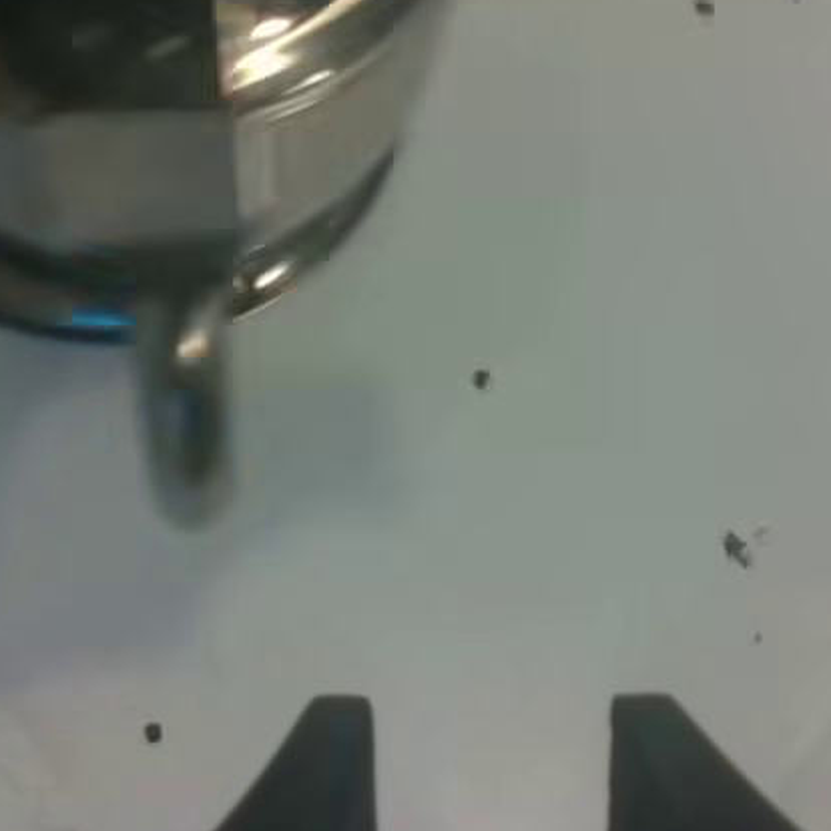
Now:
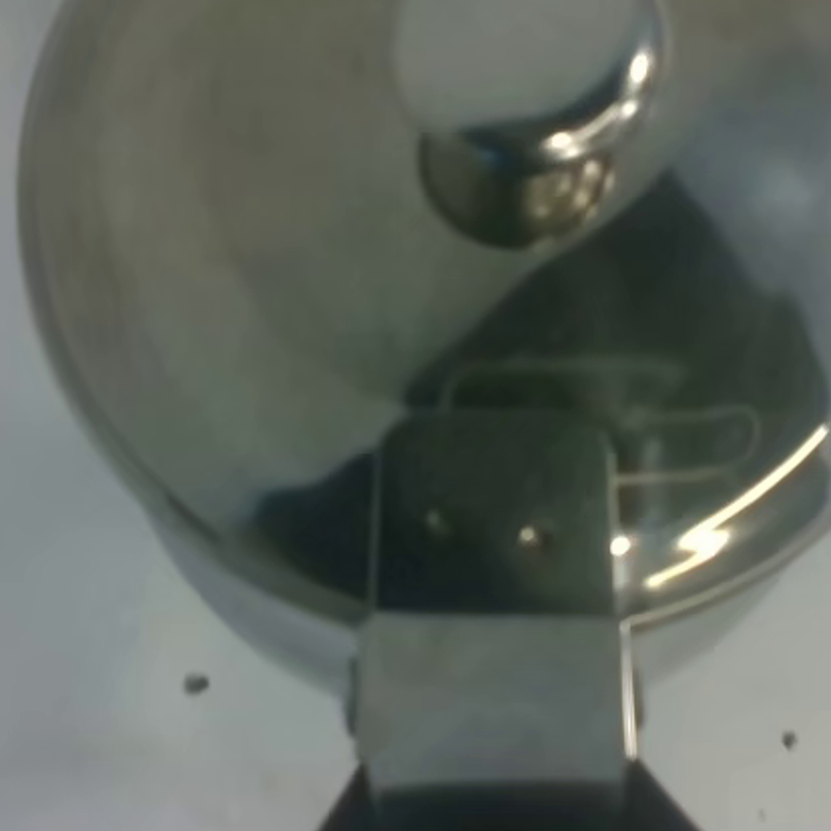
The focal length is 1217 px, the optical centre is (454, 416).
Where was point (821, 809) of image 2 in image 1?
[535, 467]
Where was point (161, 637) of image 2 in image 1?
out of view
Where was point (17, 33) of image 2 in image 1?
out of view
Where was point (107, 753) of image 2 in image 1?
out of view
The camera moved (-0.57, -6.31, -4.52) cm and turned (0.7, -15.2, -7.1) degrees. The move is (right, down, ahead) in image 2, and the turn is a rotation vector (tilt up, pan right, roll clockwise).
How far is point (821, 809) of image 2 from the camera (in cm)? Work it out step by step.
In image 1: (535, 467)
Lens distortion: small
Corrected for the turn = (535, 467) rotated by (-0.7, 15.2, 7.1) degrees = (864, 516)
Shift in y = 516 − 809 = -293 px
Pixels from centre = 516 − 416 = 100 px
Depth = (focal length × move down − pixels from centre × move ahead) / shift = (1217 × (-6.31) − 100 × (-4.52)) / (-293) = (-7679.27 − (-452)) / (-293) = -7227.27 / (-293) = 24.7 cm
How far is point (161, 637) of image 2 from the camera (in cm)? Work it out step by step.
In image 1: out of view, so can't triangulate
Depth by eye ≈ 25.1 cm
